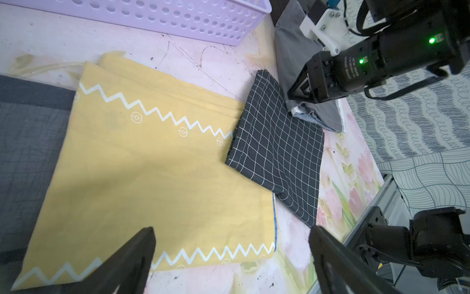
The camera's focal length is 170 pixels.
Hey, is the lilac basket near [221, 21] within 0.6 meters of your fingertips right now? yes
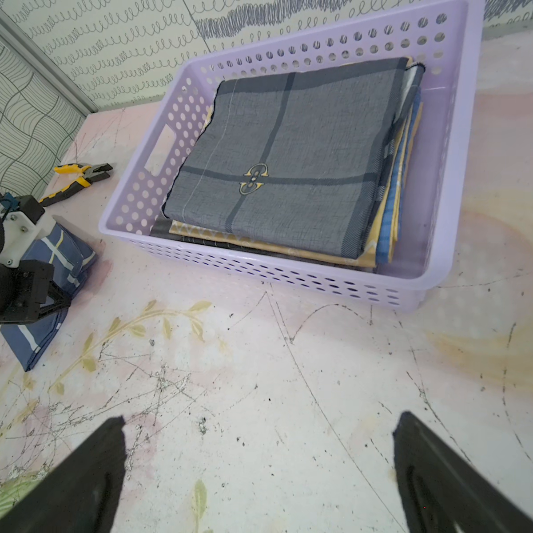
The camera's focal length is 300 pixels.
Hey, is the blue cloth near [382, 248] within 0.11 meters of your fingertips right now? no
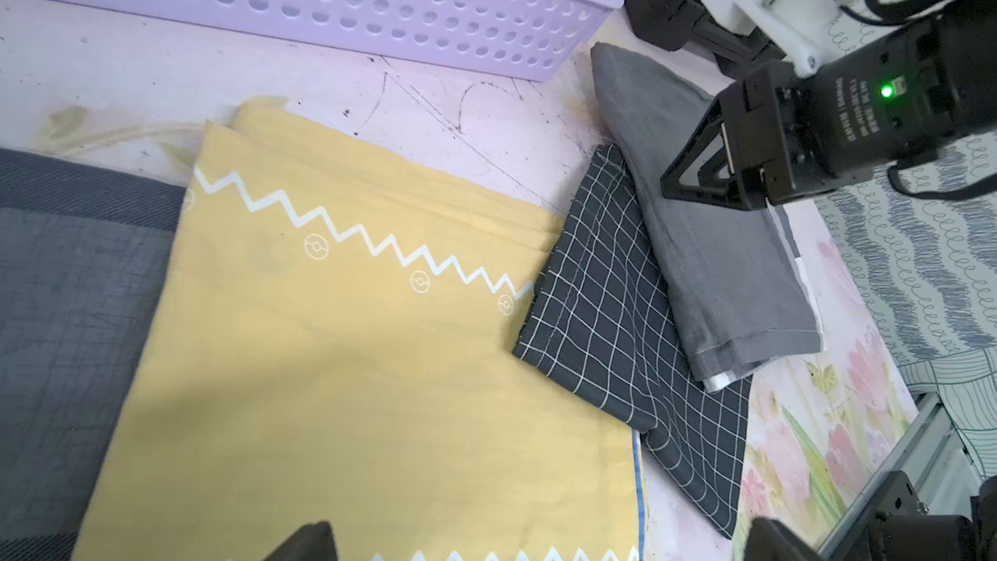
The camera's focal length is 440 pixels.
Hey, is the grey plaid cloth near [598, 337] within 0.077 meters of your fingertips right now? no
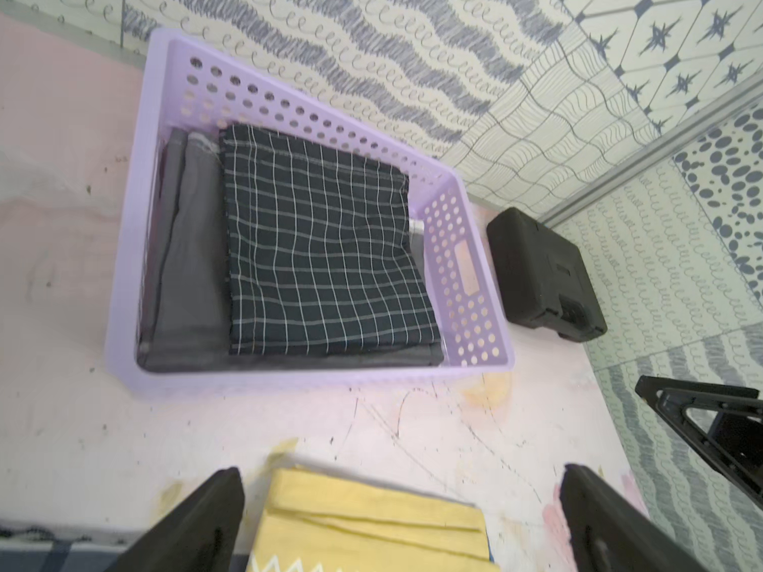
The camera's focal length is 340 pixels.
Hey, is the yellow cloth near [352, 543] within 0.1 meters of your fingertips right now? no
